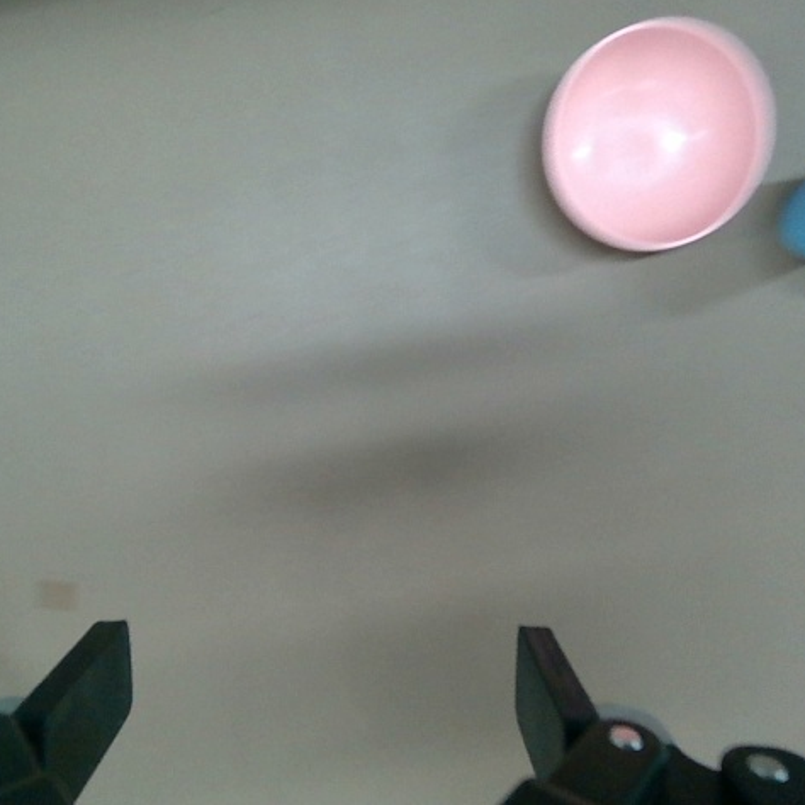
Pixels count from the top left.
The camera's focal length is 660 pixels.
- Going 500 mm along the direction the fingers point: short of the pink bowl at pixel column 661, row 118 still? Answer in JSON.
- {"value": false}
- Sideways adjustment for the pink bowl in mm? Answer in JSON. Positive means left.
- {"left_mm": -207}
